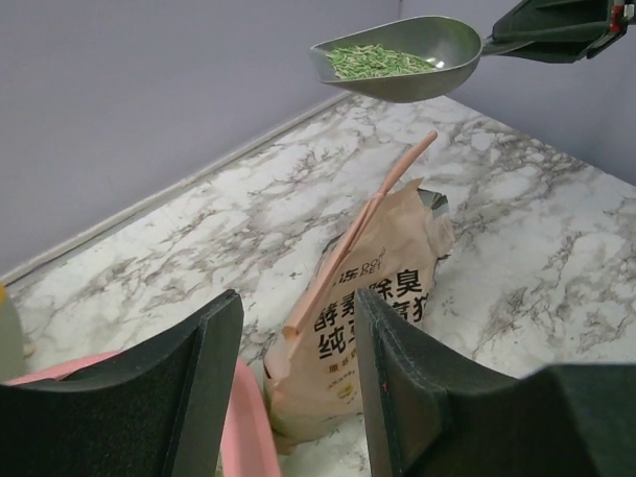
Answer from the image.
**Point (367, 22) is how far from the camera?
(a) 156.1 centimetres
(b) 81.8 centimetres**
b

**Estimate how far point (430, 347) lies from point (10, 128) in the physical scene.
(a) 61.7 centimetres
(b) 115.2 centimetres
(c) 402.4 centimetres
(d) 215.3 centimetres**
a

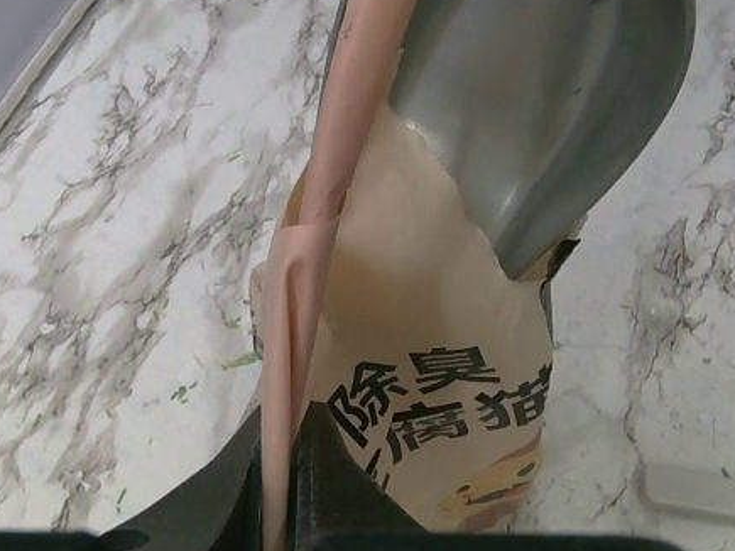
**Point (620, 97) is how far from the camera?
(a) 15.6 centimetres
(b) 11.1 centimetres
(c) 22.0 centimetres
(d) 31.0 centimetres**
a

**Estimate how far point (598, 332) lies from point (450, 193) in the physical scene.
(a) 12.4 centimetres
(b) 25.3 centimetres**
b

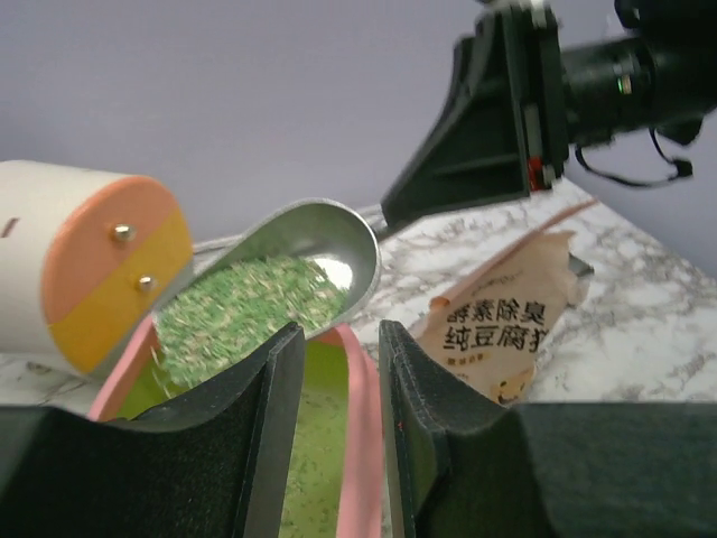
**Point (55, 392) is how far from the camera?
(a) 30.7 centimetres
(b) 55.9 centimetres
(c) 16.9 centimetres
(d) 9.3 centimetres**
b

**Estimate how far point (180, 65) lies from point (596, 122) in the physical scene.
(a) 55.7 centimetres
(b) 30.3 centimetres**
a

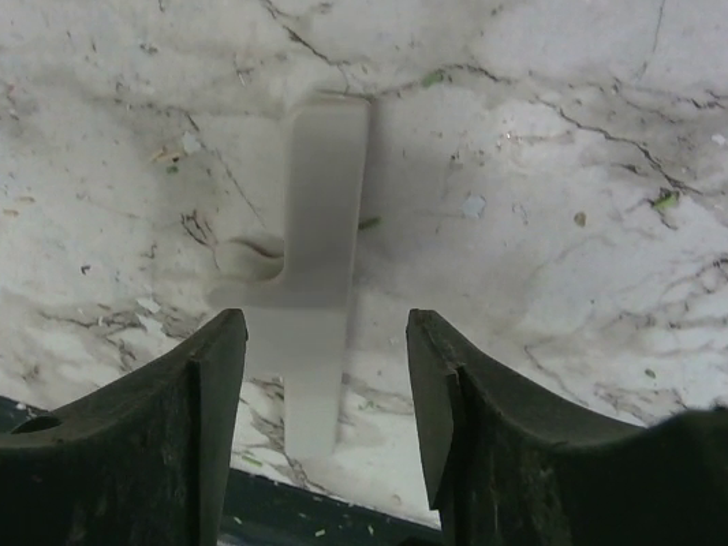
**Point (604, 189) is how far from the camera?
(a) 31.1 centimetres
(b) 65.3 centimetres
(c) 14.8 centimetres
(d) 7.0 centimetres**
c

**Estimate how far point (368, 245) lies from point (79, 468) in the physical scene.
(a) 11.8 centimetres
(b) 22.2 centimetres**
a

